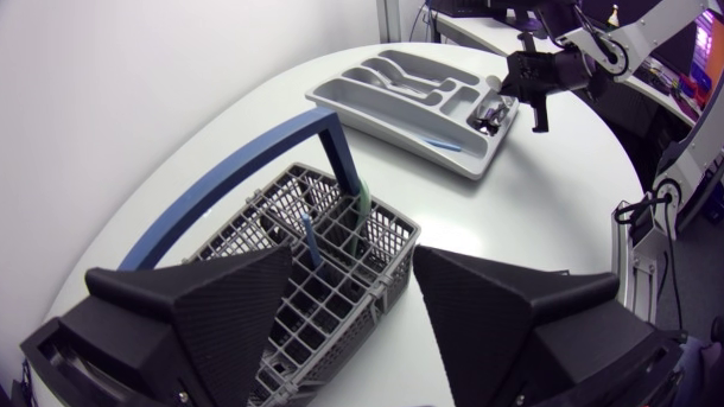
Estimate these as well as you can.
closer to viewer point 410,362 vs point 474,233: Point 410,362.
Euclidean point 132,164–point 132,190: 66 millimetres.
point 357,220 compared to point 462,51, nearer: Point 357,220.
